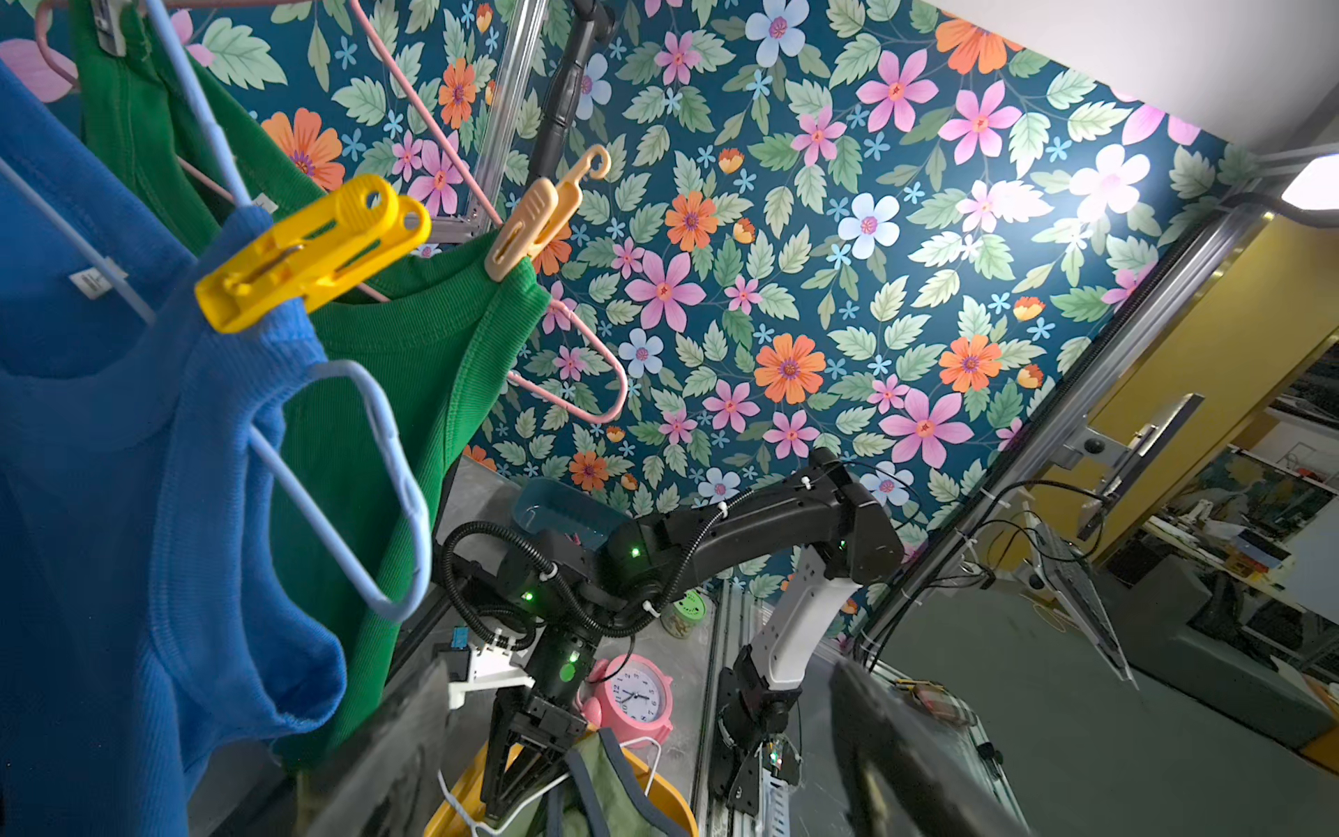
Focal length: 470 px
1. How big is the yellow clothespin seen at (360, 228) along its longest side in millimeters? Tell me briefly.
I make the yellow clothespin seen at (360, 228) about 59mm.
